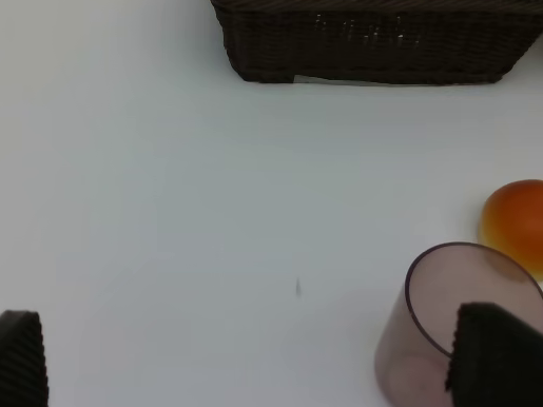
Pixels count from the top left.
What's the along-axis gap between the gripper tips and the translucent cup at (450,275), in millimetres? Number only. 186
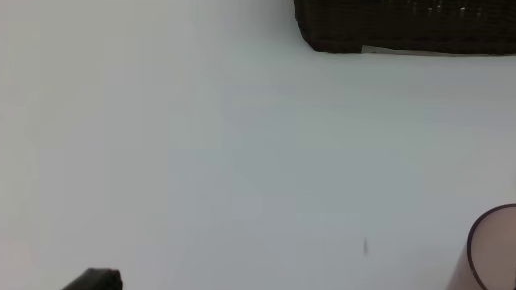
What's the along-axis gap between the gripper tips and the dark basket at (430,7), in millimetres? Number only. 394
